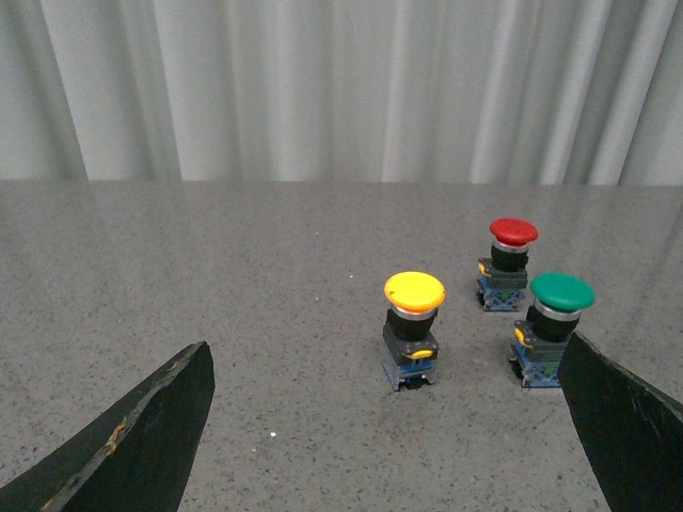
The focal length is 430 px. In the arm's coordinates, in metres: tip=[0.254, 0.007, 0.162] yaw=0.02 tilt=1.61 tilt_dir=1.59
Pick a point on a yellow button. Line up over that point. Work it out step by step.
Yellow button: at (416, 292)
Spot straight below the gripper: below the image
Gap right in the image ≈ 0.040 m
Gap up in the image ≈ 0.147 m
Image right, in the arm's axes = (cos(yaw), sin(yaw)) = (cos(0.02), sin(0.02)) = (1.000, 0.020)
Image up, in the arm's axes = (-sin(yaw), cos(yaw)) = (-0.020, 1.000)
Move = gap right · image right + gap up · image up = 0.040 · (1.000, 0.020) + 0.147 · (-0.020, 1.000) = (0.037, 0.148) m
Target = tip + move = (0.254, 0.007) + (0.037, 0.148) = (0.291, 0.155) m
Length of the move = √(0.037² + 0.148²) = 0.153 m
Already lined up (within 0.02 m)? 0.153 ≥ 0.02, so no
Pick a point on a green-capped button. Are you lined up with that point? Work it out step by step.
Green-capped button: at (562, 292)
Spot straight below the gripper: below the image
Gap right in the image ≈ 0.132 m
Gap up in the image ≈ 0.146 m
Image right, in the arm's axes = (cos(yaw), sin(yaw)) = (cos(0.02), sin(0.02)) = (1.000, 0.020)
Image up, in the arm's axes = (-sin(yaw), cos(yaw)) = (-0.020, 1.000)
Move = gap right · image right + gap up · image up = 0.132 · (1.000, 0.020) + 0.146 · (-0.020, 1.000) = (0.129, 0.149) m
Target = tip + move = (0.254, 0.007) + (0.129, 0.149) = (0.383, 0.156) m
Length of the move = √(0.129² + 0.149²) = 0.197 m
Lined up (within 0.02 m)? 0.197 ≥ 0.02, so no
